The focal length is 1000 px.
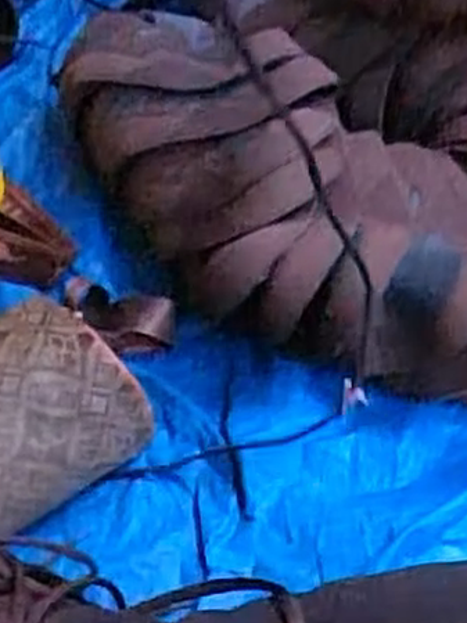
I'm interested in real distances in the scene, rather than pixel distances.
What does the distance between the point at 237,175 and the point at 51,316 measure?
176 mm

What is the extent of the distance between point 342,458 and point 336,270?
0.485 ft

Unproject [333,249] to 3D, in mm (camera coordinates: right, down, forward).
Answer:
(69, -42, 702)

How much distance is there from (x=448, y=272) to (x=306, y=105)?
6.59 inches

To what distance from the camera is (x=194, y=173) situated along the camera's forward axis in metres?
0.785

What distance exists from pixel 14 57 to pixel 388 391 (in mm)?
508

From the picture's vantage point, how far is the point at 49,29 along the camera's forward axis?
974mm

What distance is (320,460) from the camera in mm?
746

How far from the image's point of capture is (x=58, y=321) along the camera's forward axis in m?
0.692

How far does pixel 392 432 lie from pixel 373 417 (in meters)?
0.019

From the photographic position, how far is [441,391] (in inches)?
28.83

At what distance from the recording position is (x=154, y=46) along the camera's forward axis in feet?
2.625

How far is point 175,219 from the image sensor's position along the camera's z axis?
2.613ft

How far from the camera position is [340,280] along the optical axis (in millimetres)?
705

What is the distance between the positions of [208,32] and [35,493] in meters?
0.374

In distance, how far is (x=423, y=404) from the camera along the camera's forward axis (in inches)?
29.27

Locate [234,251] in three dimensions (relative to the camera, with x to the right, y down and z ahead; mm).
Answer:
(1, -44, 747)

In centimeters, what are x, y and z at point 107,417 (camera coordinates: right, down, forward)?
(-8.6, 7.3, 67.9)
